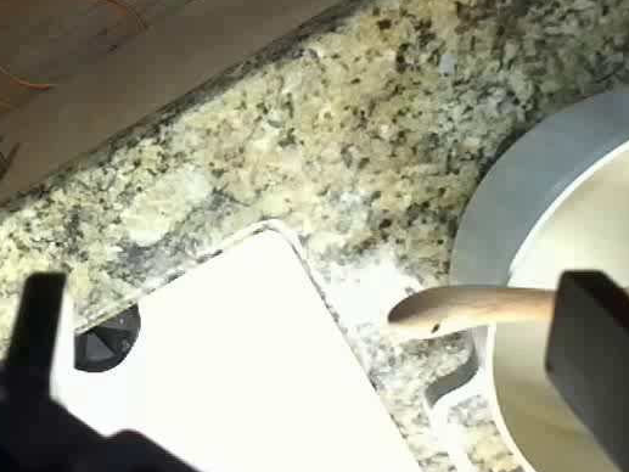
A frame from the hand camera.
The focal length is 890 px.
Query: Please tell me the depth of point (16, 228) as seen from the camera. I need it in cm.
Result: around 52.9 cm
Query: Distance of point (312, 378) relative to point (209, 304)? I need it in cm.
Result: around 9.0 cm
Query: What's the distance from my viewpoint to point (208, 355)? I need it in cm.
Result: around 60.6 cm
Query: Depth of point (444, 125) from the viewer? I need it in cm.
Result: around 55.5 cm
Query: From this vantage point, how far off is point (312, 378)? I need it in cm.
Result: around 61.9 cm
Query: I'm wondering how far point (16, 228) is from point (208, 355). I need it in cm.
Result: around 16.0 cm
